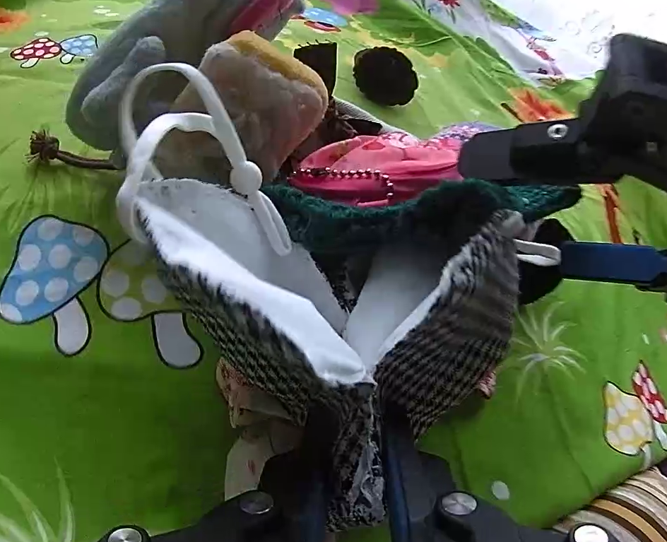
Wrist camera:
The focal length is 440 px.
**Where in the image can you see the checkered face mask?**
451,324

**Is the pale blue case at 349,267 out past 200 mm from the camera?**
No pale blue case visible.

